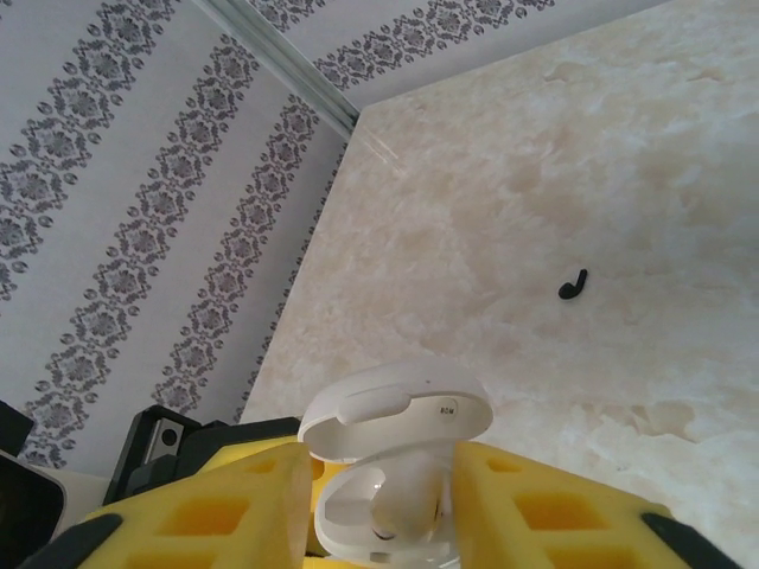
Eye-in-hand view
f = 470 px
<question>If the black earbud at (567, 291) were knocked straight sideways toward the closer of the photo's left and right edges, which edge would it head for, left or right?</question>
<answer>Right.</answer>
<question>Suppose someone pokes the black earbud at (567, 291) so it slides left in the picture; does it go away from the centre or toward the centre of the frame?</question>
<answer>Toward the centre.</answer>
